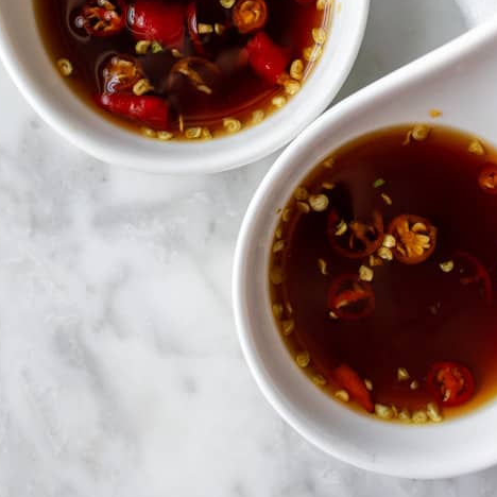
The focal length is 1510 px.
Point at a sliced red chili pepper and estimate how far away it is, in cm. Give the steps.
Pixel: (137, 108)
Edge pixels: (93, 98), (169, 116)
Apparent size = sqrt((169 - 93)**2 + (116 - 98)**2) = 78 px
Physical size ~ 1.5 cm
Distance = focal length * physical size / apparent size = 1510 * 1.5 / 78 = 29.0 cm
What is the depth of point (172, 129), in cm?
29.9
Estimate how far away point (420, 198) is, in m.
0.296
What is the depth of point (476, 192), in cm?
29.4
